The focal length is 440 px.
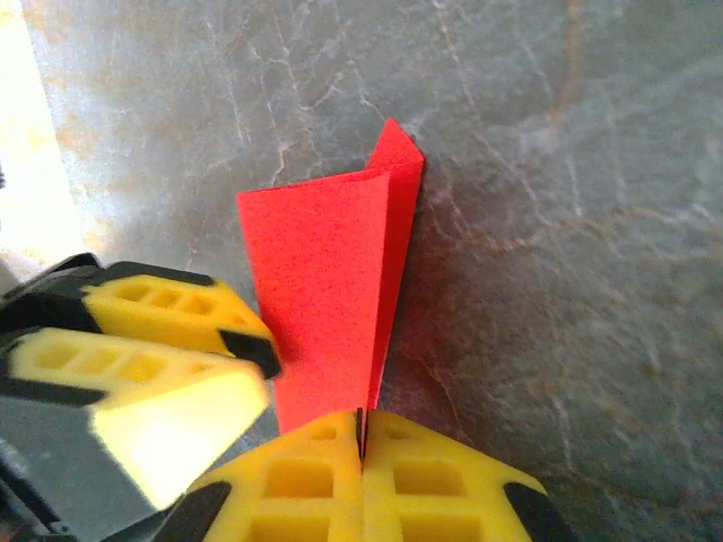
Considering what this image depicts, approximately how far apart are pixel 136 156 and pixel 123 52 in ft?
0.174

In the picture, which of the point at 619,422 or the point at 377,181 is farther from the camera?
the point at 377,181

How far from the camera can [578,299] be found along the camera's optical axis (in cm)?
6.4

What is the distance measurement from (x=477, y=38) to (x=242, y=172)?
3.70 inches

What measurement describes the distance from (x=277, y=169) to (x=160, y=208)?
0.436ft

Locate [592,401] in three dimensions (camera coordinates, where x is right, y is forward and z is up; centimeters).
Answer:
(3.4, 6.6, -2.0)

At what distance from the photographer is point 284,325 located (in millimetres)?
131

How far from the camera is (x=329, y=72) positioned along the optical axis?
96mm

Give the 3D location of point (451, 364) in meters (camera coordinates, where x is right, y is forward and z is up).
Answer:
(0.017, 0.088, -0.019)

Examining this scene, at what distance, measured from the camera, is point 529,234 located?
68 mm

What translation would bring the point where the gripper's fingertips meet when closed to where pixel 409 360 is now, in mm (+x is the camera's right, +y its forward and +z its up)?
(9, 4, 14)

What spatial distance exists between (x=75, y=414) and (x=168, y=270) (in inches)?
2.68

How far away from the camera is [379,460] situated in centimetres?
7.0

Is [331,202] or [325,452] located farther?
[331,202]

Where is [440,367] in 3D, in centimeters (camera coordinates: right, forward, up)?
(1.5, 9.0, -2.1)

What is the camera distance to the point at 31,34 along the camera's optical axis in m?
0.465

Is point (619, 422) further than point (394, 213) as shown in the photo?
No

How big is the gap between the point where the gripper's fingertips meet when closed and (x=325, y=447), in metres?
0.022

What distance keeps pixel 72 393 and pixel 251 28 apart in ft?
0.328

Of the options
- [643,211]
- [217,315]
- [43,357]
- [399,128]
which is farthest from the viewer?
[217,315]

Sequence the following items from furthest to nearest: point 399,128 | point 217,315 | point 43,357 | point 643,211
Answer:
1. point 217,315
2. point 43,357
3. point 399,128
4. point 643,211

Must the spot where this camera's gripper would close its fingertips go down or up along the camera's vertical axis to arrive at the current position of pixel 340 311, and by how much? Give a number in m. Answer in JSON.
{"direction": "up", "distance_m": 0.025}

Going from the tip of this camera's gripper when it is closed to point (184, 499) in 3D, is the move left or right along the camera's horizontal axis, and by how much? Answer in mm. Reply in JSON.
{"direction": "left", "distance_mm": 25}

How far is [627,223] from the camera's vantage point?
0.056 metres

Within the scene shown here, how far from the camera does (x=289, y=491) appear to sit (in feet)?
0.238

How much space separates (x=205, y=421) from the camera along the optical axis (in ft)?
0.355

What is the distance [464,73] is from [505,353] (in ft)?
0.154
